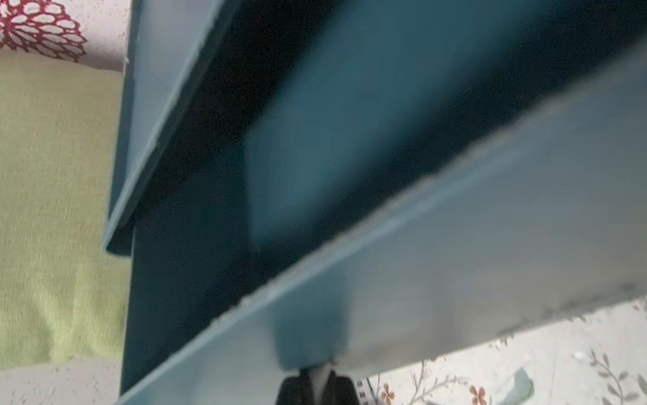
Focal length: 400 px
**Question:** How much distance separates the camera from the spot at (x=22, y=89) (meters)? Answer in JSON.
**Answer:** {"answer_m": 0.502}

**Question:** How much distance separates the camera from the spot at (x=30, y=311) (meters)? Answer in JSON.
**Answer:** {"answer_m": 0.450}

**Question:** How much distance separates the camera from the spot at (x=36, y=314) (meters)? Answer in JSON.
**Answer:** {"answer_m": 0.453}

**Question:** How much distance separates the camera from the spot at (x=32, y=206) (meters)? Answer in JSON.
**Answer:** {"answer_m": 0.462}

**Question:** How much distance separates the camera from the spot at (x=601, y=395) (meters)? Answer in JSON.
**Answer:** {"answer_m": 0.214}

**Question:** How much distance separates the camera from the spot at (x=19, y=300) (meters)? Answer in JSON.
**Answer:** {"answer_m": 0.443}

